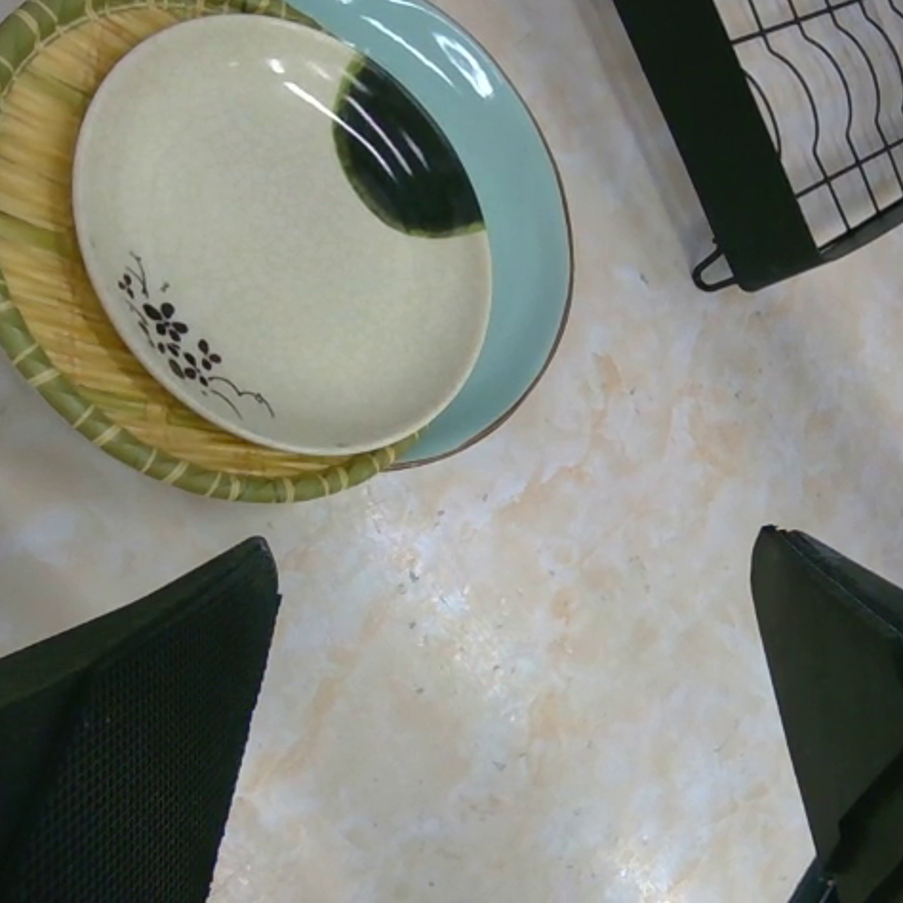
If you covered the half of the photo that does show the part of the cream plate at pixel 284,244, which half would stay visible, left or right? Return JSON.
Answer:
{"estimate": "right"}
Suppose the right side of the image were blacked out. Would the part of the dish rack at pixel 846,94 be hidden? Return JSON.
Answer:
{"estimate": "yes"}
